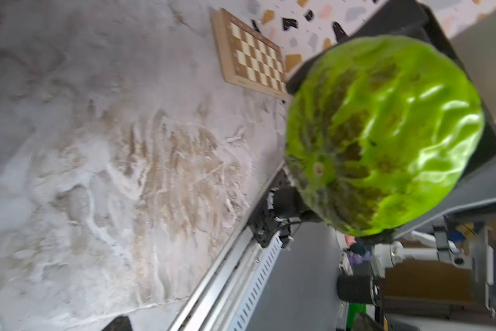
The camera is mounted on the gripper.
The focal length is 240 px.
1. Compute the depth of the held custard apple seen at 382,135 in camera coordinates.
7.4 cm, roughly.
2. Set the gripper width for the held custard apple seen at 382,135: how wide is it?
Somewhere near 6.1 cm.
